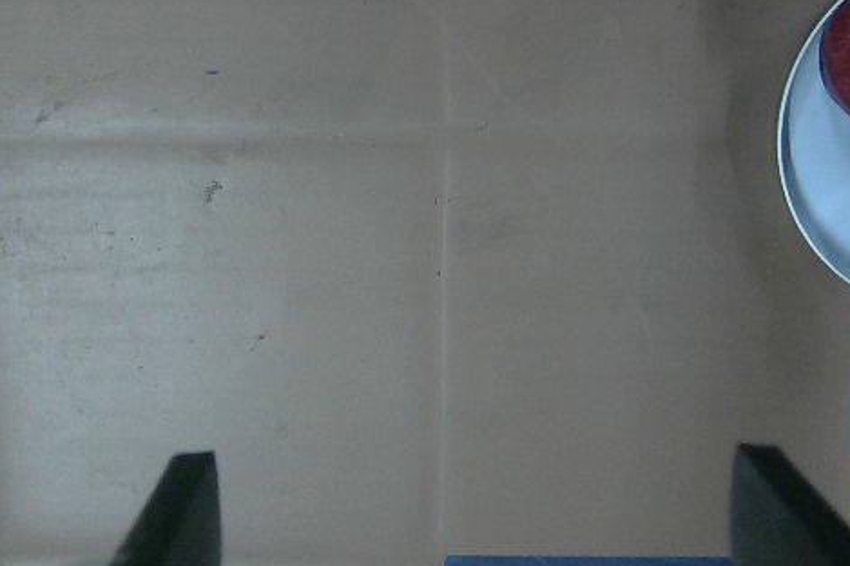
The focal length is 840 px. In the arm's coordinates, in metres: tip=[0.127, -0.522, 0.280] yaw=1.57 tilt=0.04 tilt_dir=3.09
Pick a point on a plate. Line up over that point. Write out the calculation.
Plate: pixel (836, 164)
Spot straight below the gripper: (435, 246)
Gap right in the image: about 0.203 m
Gap up in the image: about 0.039 m
Image right, in the arm's axes = (cos(yaw), sin(yaw)) = (cos(1.57), sin(1.57)) = (0.001, 1.000)
Image up, in the arm's axes = (-sin(yaw), cos(yaw)) = (-1.000, 0.001)
Move = gap right * image right + gap up * image up = 0.203 * (0.001, 1.000) + 0.039 * (-1.000, 0.001) = (-0.039, 0.203) m
Goal = tip + move = (0.127, -0.522) + (-0.039, 0.203) = (0.088, -0.319) m
Distance to move = sqrt((-0.039)^2 + 0.203^2) = 0.207 m
Lined up before the move (within 0.02 m)? 0.207 >= 0.02, so no
